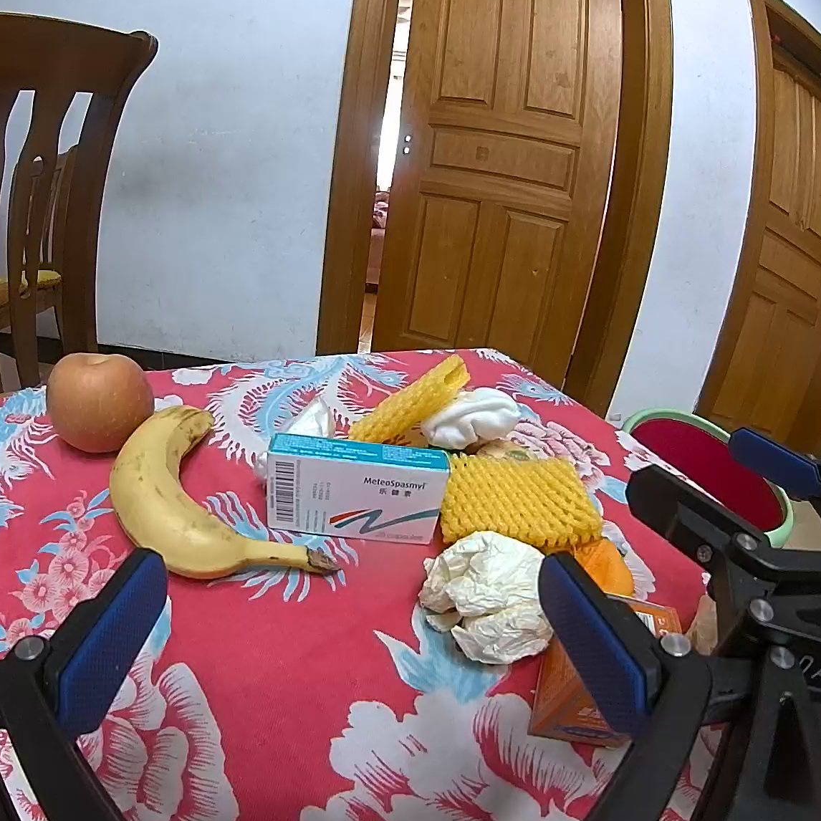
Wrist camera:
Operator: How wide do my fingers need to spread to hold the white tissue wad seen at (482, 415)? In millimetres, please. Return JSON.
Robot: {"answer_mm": 33}
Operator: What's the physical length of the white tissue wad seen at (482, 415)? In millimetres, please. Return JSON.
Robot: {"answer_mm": 62}
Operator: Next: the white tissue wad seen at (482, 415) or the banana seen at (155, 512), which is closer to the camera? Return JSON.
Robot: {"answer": "banana"}
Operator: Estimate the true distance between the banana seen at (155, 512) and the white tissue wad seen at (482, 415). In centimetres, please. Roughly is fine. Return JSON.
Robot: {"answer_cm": 19}
